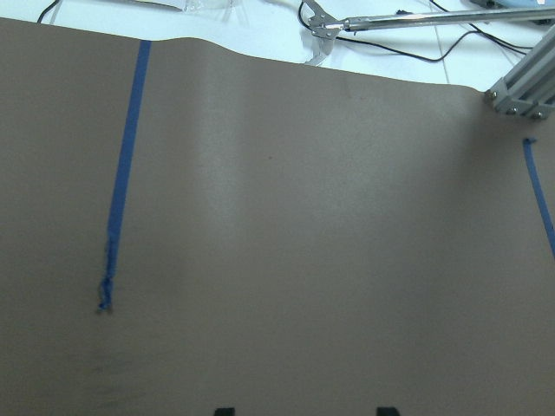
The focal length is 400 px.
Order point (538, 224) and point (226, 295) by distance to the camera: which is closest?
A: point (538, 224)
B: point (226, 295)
B: point (226, 295)
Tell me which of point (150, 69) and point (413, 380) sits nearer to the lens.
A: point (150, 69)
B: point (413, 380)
B: point (413, 380)
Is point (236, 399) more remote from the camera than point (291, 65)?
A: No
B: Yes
A: No
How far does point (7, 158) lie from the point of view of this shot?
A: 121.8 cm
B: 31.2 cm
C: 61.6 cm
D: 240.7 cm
B: 31.2 cm
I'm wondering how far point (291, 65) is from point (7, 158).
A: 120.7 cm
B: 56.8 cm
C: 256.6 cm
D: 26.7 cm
D: 26.7 cm
